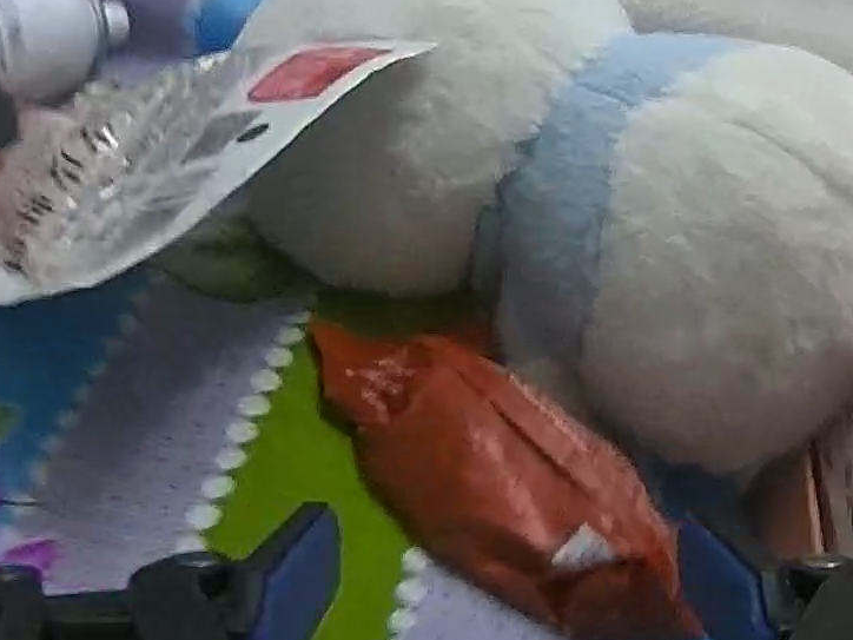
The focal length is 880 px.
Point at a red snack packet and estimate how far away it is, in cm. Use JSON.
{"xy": [497, 485], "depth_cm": 20.3}
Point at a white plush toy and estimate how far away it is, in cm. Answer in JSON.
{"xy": [694, 229], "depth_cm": 20.6}
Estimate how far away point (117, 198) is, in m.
0.196
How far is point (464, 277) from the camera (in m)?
0.270
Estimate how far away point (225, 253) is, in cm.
26.3
